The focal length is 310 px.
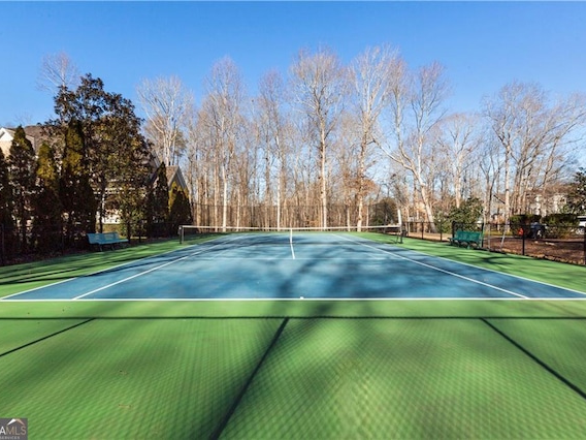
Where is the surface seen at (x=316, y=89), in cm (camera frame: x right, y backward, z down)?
(236, -3151, -1318)

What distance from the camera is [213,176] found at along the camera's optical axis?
37.2m

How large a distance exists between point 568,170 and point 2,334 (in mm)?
53428

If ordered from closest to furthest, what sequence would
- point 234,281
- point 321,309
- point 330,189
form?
point 321,309 → point 234,281 → point 330,189

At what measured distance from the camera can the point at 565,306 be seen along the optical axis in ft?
17.1

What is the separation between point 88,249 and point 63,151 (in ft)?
16.2

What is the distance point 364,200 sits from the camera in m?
32.1

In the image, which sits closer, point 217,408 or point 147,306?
point 217,408

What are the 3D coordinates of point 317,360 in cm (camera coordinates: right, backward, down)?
(25, -320, 144)

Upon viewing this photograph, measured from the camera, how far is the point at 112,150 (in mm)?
16487

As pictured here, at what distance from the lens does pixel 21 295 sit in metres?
5.86

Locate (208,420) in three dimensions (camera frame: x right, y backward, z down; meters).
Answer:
(-0.62, -2.29, 1.48)

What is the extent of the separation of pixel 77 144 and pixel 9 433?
49.7 ft

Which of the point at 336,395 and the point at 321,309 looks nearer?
the point at 336,395

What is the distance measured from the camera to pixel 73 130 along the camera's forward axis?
14197 millimetres

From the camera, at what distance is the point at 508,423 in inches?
89.0

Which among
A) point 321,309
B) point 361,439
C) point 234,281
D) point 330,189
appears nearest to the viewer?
point 361,439

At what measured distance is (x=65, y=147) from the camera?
13985 millimetres

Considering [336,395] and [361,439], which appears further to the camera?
[336,395]

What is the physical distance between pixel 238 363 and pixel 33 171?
1378cm

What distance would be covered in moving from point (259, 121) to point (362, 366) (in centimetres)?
3517

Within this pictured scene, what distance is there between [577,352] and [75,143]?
17.6m

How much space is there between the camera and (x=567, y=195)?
95.8ft
